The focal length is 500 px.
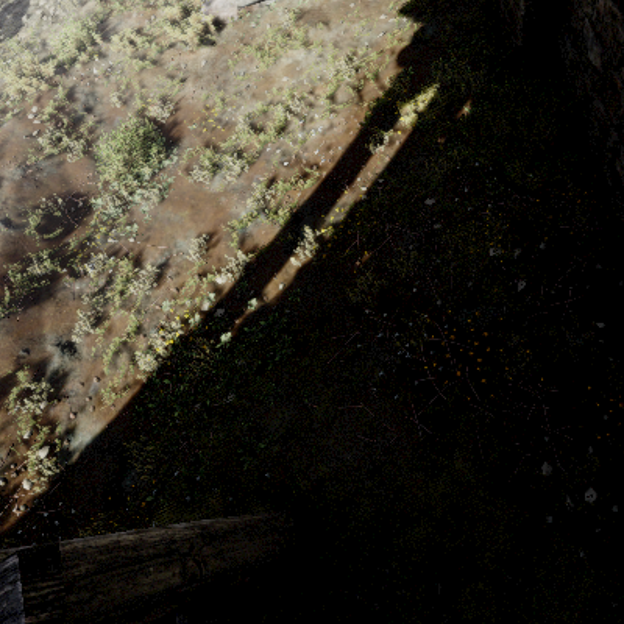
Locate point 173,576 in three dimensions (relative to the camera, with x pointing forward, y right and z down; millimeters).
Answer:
(2987, -714, 1370)

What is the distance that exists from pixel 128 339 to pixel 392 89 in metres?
4.89

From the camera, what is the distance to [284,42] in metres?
7.98

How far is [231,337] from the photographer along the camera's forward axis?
20.9ft

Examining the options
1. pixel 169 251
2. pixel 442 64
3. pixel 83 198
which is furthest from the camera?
pixel 83 198

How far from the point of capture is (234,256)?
690 cm

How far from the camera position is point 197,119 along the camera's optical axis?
8.23 m

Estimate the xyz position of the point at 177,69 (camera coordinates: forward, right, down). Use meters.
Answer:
(8.99, -2.50, -4.55)

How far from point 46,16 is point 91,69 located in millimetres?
2244

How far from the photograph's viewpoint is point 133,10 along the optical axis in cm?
946

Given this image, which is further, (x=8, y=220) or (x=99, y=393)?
(x=8, y=220)

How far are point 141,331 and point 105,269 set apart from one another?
1.38 metres

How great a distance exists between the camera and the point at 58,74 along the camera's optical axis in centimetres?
939

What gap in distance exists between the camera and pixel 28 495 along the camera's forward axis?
6.48 metres

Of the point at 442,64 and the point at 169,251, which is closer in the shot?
the point at 442,64

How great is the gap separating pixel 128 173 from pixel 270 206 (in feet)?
10.6

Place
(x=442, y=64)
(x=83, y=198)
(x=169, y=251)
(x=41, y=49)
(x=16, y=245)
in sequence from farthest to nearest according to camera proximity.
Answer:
(x=41, y=49) → (x=83, y=198) → (x=16, y=245) → (x=169, y=251) → (x=442, y=64)

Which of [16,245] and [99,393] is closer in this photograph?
[99,393]

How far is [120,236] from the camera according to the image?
799 cm

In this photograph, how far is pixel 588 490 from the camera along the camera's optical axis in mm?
4240

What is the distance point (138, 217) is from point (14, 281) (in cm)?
192

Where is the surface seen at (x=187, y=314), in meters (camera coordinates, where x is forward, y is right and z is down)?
(6.58, -1.54, -0.03)

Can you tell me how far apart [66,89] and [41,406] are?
585cm
